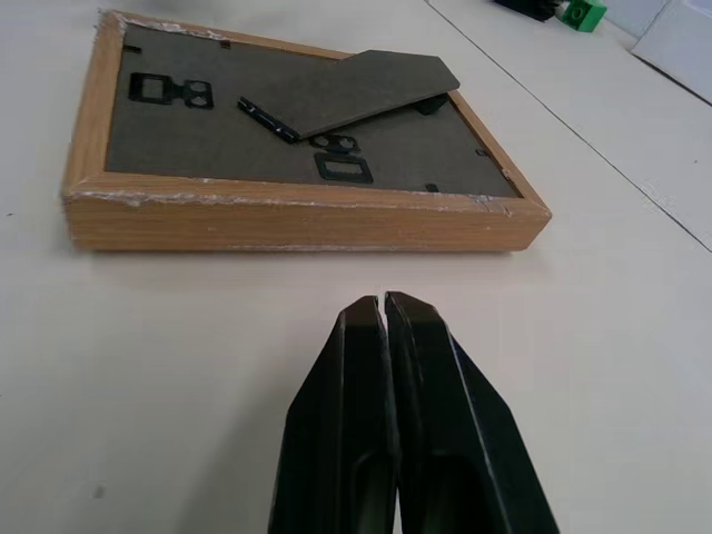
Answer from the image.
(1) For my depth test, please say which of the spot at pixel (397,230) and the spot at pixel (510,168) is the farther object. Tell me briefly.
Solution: The spot at pixel (510,168) sits farther back.
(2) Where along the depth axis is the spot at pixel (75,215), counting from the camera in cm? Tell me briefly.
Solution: 11.6 cm from the camera.
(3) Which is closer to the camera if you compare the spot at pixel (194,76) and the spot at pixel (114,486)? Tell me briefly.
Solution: the spot at pixel (114,486)
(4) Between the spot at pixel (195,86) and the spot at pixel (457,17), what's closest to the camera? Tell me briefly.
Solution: The spot at pixel (195,86), it seems.
